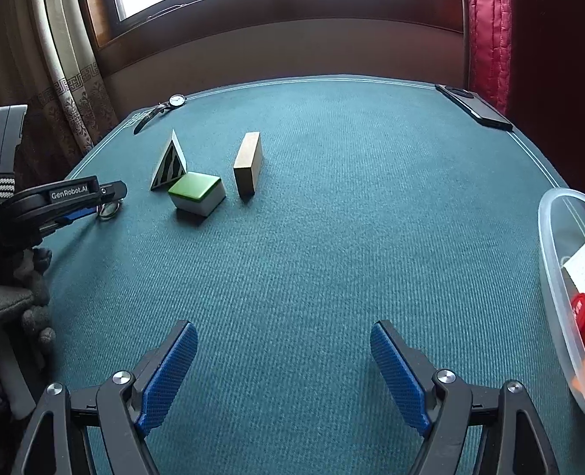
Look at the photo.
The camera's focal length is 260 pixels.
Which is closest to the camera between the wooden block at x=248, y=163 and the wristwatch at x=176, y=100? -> wooden block
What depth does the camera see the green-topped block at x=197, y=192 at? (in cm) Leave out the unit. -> 19.1
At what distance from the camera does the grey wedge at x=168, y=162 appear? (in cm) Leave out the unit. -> 22.8
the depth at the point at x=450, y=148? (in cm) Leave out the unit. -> 24.0
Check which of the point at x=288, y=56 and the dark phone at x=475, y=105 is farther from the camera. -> point at x=288, y=56
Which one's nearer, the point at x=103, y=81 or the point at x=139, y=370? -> point at x=139, y=370
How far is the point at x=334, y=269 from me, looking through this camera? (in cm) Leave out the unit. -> 15.7
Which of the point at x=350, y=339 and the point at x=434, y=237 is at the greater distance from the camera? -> point at x=434, y=237
